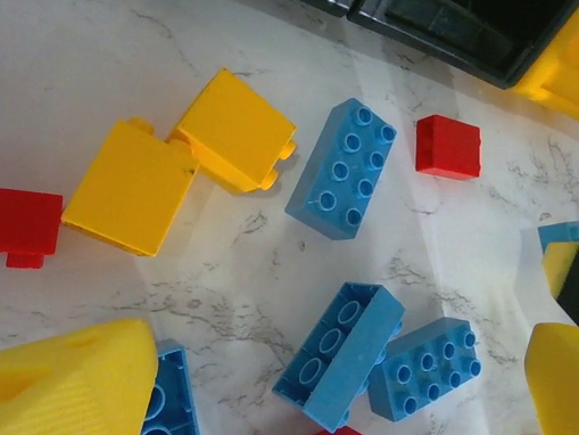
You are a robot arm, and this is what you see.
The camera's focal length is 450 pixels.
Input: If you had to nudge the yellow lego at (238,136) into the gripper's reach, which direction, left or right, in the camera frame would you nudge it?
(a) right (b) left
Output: a
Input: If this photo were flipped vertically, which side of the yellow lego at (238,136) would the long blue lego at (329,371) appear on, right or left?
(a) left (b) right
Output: b
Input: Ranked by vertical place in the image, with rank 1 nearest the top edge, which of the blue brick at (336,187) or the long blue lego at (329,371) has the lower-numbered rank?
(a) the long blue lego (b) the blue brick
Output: b
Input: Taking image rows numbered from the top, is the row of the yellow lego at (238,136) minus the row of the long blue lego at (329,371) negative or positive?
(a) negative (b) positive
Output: a
